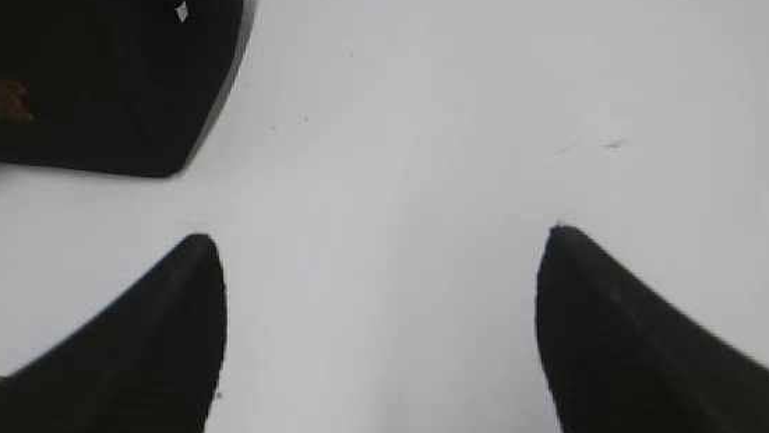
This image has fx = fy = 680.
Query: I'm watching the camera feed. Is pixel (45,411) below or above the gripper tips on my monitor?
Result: Below
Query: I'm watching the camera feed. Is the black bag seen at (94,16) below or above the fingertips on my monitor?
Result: Above
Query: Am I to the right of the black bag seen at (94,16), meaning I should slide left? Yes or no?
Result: Yes
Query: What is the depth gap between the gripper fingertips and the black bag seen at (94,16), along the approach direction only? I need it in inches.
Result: 8.1
